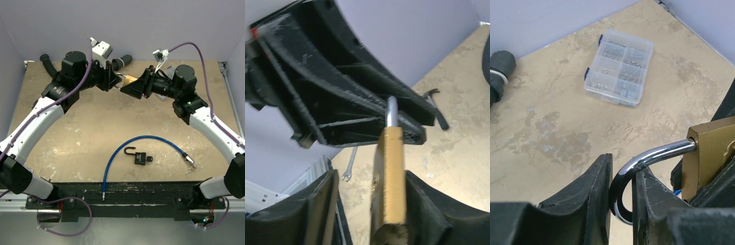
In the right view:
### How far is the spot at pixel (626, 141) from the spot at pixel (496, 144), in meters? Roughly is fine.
Looks like 0.27 meters.

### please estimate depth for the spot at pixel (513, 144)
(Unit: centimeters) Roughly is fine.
Its depth is about 48 centimeters.

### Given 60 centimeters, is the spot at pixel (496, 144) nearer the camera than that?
Yes.

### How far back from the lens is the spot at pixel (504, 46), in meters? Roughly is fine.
0.53 meters or so.

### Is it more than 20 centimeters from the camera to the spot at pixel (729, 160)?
No.

